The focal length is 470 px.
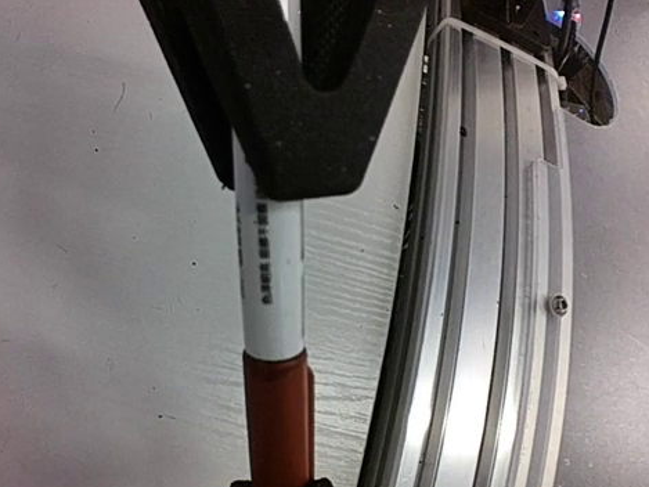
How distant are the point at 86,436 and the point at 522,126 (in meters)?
0.275

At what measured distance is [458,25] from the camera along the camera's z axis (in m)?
0.275

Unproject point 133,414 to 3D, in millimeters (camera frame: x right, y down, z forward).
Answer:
(-72, 66, 162)

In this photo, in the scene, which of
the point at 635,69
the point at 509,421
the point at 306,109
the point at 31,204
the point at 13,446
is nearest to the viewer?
the point at 306,109

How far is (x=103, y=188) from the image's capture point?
0.186 metres

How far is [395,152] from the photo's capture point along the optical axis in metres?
0.238

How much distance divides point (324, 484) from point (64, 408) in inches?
4.79

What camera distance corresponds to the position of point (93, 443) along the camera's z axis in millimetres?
153

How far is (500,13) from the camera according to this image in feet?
0.935

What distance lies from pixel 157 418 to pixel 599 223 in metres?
0.263

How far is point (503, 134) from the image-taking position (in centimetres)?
25.2

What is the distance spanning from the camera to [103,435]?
0.156 meters

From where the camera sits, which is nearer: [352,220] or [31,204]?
[31,204]

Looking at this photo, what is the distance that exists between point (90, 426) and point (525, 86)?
30.3 centimetres

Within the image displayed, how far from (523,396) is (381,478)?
0.254 feet

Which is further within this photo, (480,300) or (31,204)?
(480,300)

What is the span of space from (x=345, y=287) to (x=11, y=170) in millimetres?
159

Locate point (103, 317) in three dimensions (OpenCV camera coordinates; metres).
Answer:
(-0.087, 0.029, 0.170)

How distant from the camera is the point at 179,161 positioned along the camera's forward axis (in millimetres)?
200

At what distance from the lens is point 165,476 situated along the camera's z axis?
0.158m

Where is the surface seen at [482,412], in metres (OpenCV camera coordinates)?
(0.071, 0.074, 0.193)

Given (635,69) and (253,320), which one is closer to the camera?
(253,320)

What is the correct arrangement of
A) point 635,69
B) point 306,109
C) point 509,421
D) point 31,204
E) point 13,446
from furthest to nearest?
point 635,69, point 509,421, point 31,204, point 13,446, point 306,109
